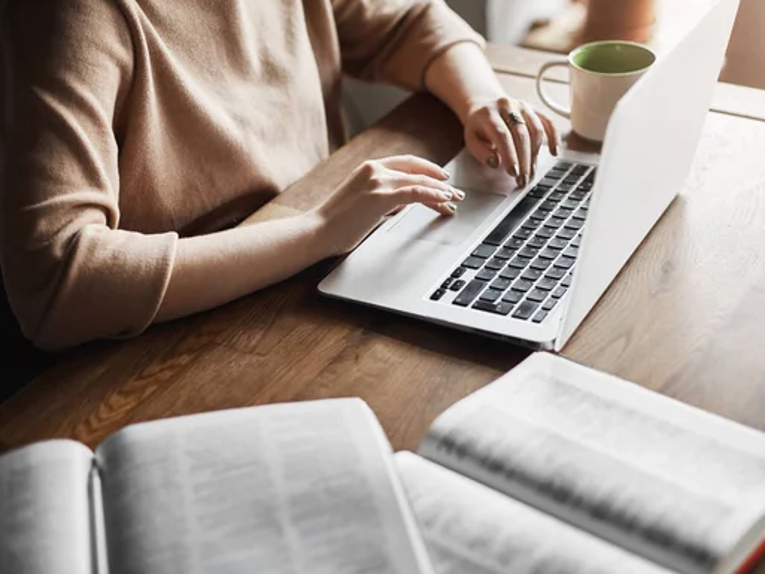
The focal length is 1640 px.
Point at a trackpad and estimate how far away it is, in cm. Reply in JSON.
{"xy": [448, 224], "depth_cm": 183.6}
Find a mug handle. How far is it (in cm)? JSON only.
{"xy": [545, 96], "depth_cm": 206.7}
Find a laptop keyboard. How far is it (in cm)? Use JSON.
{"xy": [527, 251], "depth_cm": 175.7}
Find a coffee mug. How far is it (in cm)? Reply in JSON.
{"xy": [597, 82], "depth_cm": 193.3}
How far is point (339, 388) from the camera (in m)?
1.614
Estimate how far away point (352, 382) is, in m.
1.620
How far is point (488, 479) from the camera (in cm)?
147.5
